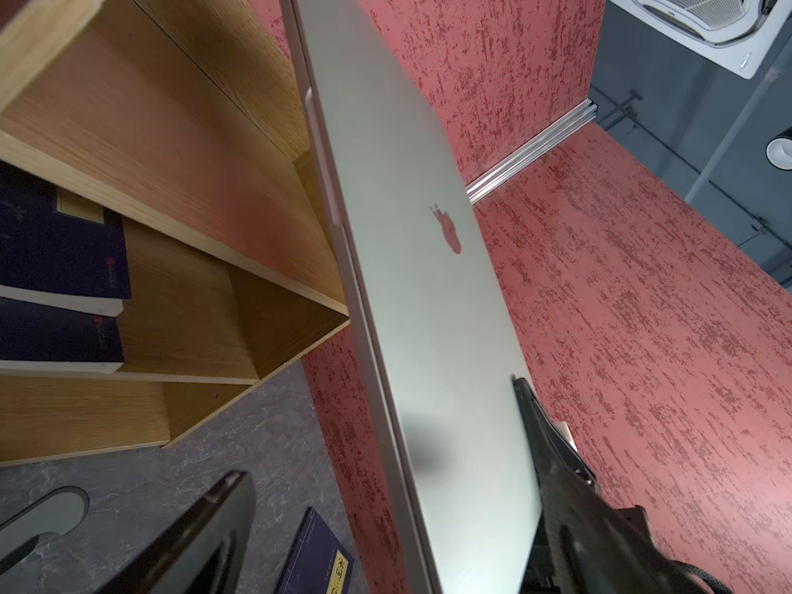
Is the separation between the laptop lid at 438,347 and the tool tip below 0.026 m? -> no
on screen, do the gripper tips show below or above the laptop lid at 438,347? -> In the 2D image, the gripper tips are below the laptop lid at 438,347.
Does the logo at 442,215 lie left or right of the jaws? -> It's right for the logo at 442,215.
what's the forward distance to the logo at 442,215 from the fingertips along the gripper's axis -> Estimated 15.1 cm.
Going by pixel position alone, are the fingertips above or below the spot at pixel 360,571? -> The fingertips appear above the spot at pixel 360,571 in the frame.
